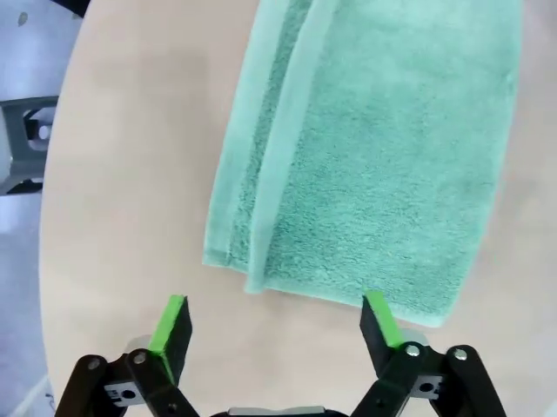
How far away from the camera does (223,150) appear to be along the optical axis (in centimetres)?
19.0

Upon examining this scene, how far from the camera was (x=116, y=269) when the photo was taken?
21.3cm

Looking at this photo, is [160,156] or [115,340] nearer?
[160,156]

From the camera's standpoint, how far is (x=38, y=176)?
0.83 m

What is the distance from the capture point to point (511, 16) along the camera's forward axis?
155mm

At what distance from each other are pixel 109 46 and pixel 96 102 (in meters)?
0.04

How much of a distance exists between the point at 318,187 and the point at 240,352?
13.5 centimetres

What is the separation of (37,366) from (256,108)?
208.3 centimetres

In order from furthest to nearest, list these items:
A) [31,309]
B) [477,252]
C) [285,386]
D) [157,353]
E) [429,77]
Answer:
[31,309]
[285,386]
[477,252]
[429,77]
[157,353]

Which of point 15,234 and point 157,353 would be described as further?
point 15,234

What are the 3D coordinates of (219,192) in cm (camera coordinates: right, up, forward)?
(-3.6, 1.3, 19.6)

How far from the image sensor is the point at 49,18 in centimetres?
93.1

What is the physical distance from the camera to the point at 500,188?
0.606ft

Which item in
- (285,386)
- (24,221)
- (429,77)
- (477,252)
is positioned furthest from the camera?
(24,221)

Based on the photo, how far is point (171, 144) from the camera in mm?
192

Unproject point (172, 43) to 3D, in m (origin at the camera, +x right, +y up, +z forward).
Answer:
(-0.068, 0.111, 0.177)

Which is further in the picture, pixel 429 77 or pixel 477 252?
pixel 477 252

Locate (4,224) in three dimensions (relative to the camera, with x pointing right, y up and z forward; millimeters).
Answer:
(-1340, -53, 1140)

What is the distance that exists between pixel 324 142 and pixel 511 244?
163 millimetres

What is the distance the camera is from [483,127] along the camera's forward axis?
0.580 ft

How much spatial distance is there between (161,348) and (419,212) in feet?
0.56

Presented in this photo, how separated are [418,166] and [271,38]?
0.12m

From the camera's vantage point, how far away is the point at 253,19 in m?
0.17
